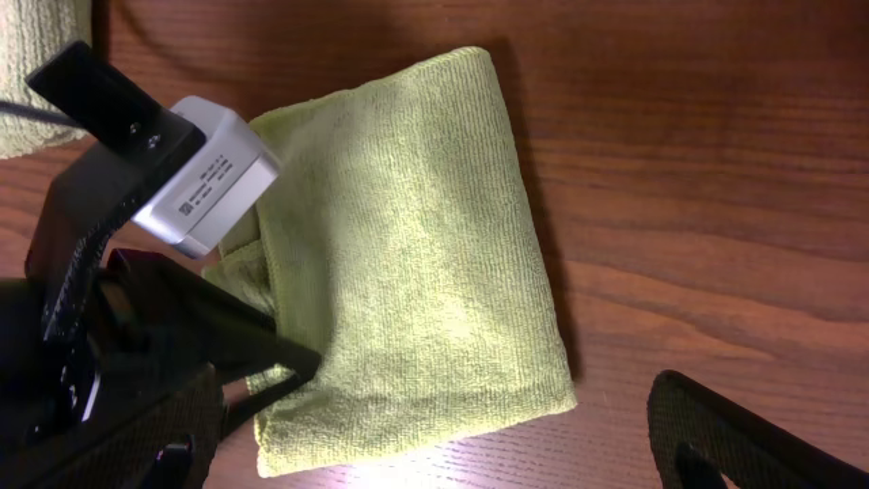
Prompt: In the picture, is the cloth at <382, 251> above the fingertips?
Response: yes

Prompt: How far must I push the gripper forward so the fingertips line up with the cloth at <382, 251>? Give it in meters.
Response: 0.11 m

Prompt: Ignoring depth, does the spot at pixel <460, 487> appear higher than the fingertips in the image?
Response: no

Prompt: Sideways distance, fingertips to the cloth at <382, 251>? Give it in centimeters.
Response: 2 cm left

